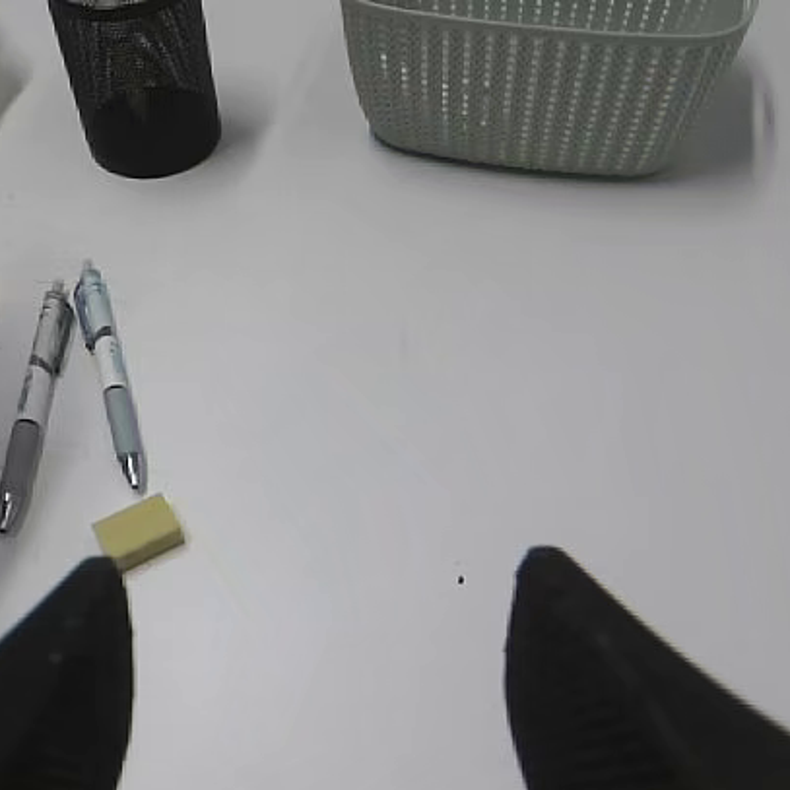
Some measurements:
Right now, the pen at (53, 330) is 13.6 inches from the gripper tips.
Right now, the basket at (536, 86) is 15.4 inches from the gripper tips.
Right now, the eraser at (144, 532) is 9.9 inches from the gripper tips.
